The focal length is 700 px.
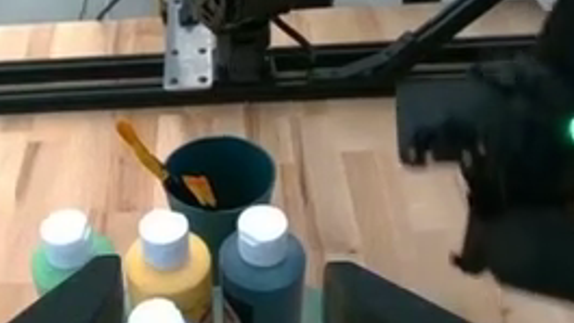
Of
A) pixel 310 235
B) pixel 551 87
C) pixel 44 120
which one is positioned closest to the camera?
pixel 551 87

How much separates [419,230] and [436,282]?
0.06 meters

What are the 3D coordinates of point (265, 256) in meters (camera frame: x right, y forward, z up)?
(-0.013, 0.384, -0.052)

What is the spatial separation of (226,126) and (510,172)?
0.35 meters

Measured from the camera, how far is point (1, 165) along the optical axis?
654 mm

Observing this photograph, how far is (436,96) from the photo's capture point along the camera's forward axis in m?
0.42

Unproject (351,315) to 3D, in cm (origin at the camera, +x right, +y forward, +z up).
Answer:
(0.8, 9.5, -2.0)

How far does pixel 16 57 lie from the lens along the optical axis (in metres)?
0.78

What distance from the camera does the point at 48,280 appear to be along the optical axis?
1.250 ft

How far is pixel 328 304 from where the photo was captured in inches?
4.25

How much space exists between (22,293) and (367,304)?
0.51 metres

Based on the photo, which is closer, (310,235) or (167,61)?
(310,235)

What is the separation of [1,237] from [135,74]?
251 millimetres

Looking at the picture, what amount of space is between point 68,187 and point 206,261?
286 mm

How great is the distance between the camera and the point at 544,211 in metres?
0.40

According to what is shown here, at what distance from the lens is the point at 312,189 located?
653 millimetres

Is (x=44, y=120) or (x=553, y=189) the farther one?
(x=44, y=120)

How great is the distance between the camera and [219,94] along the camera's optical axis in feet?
2.41

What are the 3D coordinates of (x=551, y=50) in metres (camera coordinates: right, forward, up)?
(0.133, 0.391, 0.057)

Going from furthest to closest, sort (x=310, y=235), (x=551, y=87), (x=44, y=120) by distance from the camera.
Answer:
(x=44, y=120) → (x=310, y=235) → (x=551, y=87)

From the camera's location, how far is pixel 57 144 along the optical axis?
0.68m

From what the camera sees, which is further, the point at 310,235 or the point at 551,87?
the point at 310,235

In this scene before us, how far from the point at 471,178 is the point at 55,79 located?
1.607ft
